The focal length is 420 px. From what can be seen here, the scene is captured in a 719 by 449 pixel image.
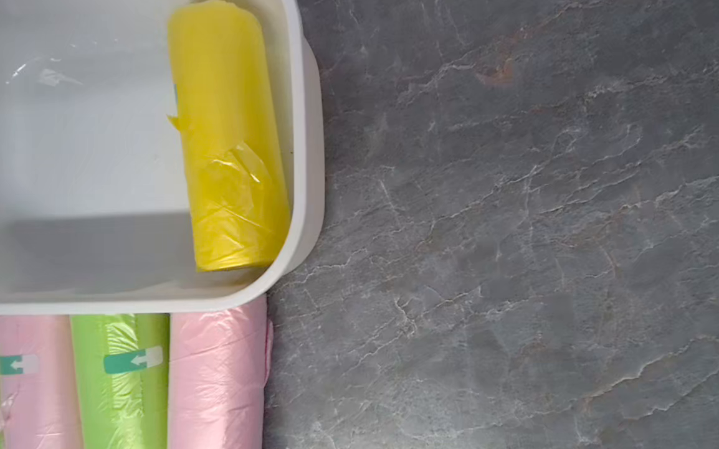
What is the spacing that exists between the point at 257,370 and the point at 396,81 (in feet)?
0.58

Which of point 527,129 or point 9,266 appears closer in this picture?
point 527,129

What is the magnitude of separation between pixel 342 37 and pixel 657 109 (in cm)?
18.2

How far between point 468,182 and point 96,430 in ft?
0.81

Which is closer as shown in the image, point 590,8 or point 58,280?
point 590,8

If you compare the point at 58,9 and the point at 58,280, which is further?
the point at 58,280

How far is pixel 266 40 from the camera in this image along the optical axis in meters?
0.25

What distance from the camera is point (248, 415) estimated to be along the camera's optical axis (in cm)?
23.2

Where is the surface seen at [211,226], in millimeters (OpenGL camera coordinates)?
(-73, -2, -219)

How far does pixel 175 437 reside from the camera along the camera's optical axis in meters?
0.23

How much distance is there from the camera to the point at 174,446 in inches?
9.02

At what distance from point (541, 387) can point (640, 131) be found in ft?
0.47

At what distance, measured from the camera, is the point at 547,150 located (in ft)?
0.76

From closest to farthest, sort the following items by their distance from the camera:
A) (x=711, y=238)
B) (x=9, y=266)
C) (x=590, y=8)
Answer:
(x=711, y=238) → (x=590, y=8) → (x=9, y=266)

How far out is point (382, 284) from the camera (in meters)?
0.25

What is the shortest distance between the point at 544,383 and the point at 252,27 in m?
0.24

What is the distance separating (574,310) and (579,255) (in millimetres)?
29

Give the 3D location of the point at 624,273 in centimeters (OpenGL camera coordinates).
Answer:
(14.7, -2.5, -22.0)

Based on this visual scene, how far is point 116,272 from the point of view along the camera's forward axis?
11.29 inches

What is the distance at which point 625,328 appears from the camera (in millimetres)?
218

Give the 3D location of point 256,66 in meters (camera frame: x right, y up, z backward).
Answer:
(-0.054, 0.078, -0.237)

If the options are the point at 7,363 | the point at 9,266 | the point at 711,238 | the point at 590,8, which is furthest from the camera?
the point at 9,266

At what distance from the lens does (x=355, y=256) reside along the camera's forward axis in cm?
25.3
